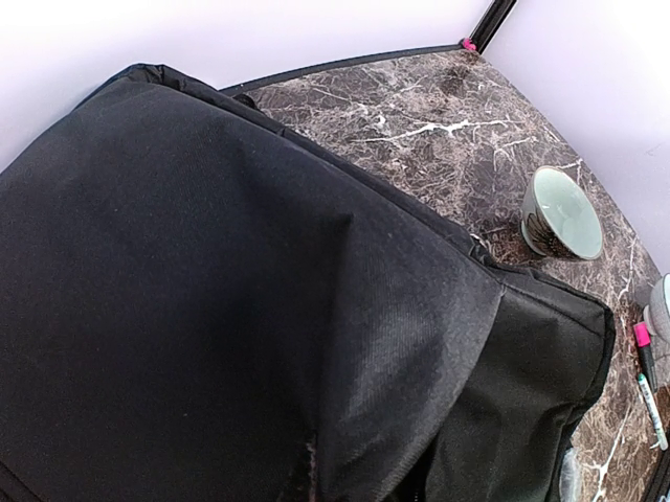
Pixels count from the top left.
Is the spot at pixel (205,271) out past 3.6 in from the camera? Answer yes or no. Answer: yes
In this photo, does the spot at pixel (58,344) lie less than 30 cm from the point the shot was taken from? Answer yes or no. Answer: yes
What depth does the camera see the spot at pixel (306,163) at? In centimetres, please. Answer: It's about 17.4 cm away.
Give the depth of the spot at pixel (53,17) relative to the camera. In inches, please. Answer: Looks like 7.1 in.
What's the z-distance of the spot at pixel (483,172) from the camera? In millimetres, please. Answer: I'd say 409 mm.
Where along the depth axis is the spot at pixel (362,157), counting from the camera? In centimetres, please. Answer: Depth: 36.3 cm.
